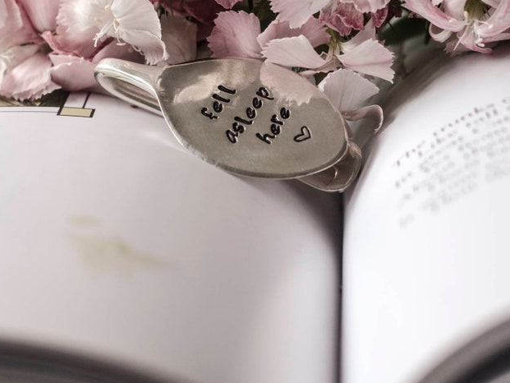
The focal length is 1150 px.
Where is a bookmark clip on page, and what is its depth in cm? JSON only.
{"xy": [245, 117], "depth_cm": 26.2}
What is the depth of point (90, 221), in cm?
23.8
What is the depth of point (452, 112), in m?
0.252
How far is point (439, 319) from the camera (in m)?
0.218
